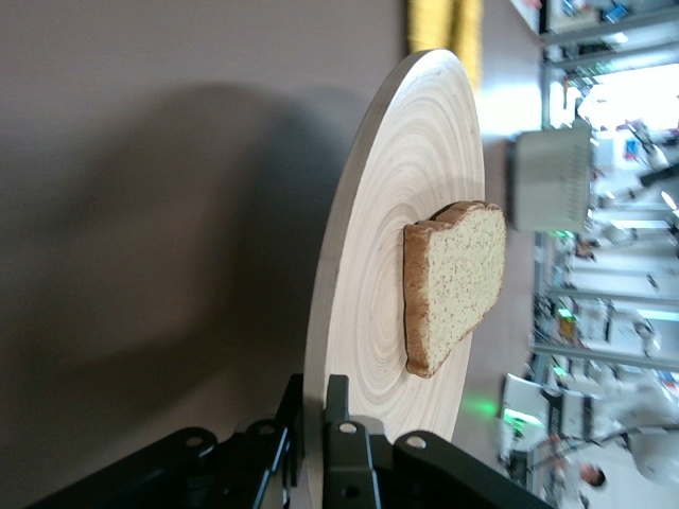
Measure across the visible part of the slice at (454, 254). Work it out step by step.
Real size ≈ 10.2 cm
Endpoints: (454, 204), (454, 347)
Size in pixels = 347 - 204 = 143 px
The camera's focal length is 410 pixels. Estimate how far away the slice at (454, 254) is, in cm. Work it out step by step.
Distance from the camera = focal length × real size / size in pixels = 410 × 10.2 / 143 = 29.2 cm
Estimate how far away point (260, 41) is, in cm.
23.8
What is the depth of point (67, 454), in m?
0.158
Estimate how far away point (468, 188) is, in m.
0.318
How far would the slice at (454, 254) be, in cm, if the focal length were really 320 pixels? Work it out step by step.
Distance from the camera = focal length × real size / size in pixels = 320 × 10.2 / 143 = 22.8 cm
